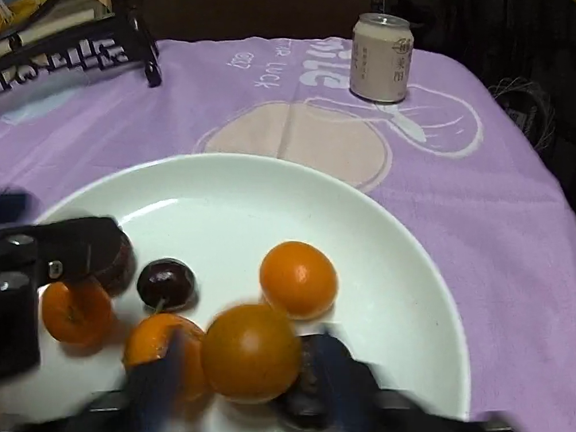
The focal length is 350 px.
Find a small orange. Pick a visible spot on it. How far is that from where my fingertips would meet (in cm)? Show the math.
Where the fingertips would meet: at (257, 342), depth ≈ 12.9 cm
Small orange: at (298, 277), depth ≈ 15.7 cm
Ahead = object depth - fingertip depth = 15.7 - 12.9 = 2.8 cm
Right of the fingertips ≈ 1.9 cm
Down from the fingertips ≈ -2.2 cm
Distance = √(ahead² + right² + down²) = √(2.8² + 1.9² + (-2.2)²) = 4.0 cm
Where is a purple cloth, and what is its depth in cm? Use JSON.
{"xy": [444, 158], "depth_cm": 25.8}
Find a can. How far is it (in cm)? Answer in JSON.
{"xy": [384, 42], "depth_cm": 28.5}
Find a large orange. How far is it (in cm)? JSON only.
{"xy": [148, 342], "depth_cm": 13.7}
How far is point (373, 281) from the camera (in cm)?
17.4
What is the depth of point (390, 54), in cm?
29.1
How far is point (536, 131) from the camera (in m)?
0.824
